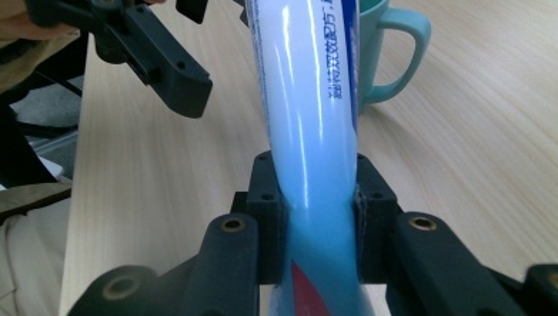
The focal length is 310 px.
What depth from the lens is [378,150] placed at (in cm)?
24.5

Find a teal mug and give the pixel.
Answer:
(381, 45)

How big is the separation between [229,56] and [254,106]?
0.094 metres

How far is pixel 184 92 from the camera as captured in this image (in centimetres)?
11.1

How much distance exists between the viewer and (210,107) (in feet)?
1.013

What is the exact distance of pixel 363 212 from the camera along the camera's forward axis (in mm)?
76

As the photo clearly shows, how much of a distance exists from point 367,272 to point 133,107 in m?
0.320

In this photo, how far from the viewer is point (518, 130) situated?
23.3 cm

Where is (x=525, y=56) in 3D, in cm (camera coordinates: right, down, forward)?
(22.4, -9.2, 27.7)

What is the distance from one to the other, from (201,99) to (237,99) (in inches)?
7.77

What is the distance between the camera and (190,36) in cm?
39.9

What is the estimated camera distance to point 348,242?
7.8 cm

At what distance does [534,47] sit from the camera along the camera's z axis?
11.09 inches

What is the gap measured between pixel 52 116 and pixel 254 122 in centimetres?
187.4

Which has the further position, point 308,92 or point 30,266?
point 30,266

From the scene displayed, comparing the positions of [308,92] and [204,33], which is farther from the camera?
[204,33]

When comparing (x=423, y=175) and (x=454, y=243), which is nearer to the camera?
(x=454, y=243)

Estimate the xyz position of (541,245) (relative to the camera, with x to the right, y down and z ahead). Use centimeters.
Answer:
(15.7, 5.2, 18.4)
